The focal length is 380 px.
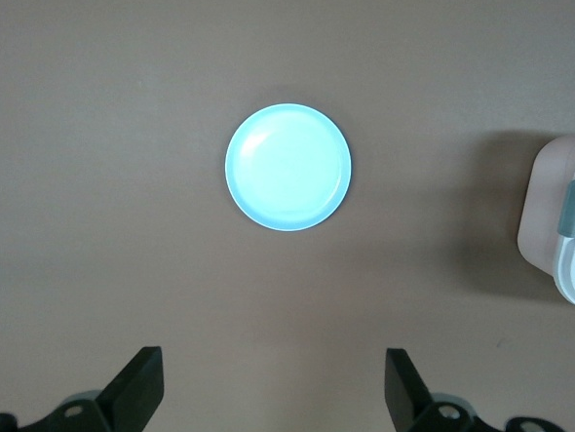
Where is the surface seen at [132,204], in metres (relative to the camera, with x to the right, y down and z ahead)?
(-0.242, -0.018, 0.593)

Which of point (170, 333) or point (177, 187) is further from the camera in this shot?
point (170, 333)

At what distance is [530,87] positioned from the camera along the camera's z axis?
540 millimetres

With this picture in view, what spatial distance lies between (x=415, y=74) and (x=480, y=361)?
0.469m

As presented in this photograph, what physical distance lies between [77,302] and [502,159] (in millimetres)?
709

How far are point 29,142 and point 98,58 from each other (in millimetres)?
168

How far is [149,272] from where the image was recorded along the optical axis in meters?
0.609

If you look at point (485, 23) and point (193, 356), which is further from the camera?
point (193, 356)

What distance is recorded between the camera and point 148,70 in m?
0.562

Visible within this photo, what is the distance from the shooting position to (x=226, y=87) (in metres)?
0.560

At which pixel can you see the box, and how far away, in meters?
(567,222), 0.419 meters

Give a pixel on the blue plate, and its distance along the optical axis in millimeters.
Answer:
(288, 168), 567 millimeters

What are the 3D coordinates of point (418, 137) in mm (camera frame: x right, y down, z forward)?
(195, -117, 558)

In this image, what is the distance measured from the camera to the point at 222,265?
0.602 meters

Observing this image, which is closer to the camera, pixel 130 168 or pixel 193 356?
pixel 130 168

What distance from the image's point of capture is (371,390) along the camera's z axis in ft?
2.045

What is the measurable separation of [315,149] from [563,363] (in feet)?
1.769

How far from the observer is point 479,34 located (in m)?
0.533

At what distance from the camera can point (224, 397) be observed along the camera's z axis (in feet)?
2.092
